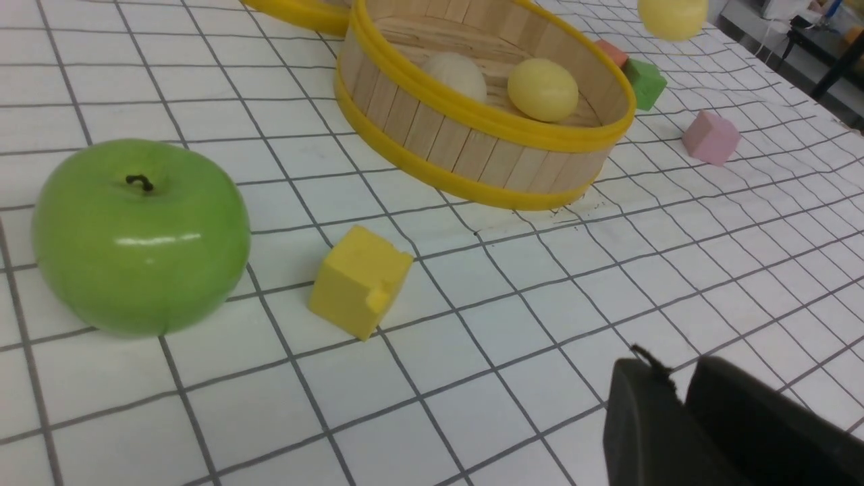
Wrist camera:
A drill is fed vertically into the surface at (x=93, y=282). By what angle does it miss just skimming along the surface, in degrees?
About 15 degrees.
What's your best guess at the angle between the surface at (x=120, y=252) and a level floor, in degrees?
About 52 degrees.
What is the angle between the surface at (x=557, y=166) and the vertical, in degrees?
About 3 degrees.
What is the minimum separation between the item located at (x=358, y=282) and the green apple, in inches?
About 1.4 inches.
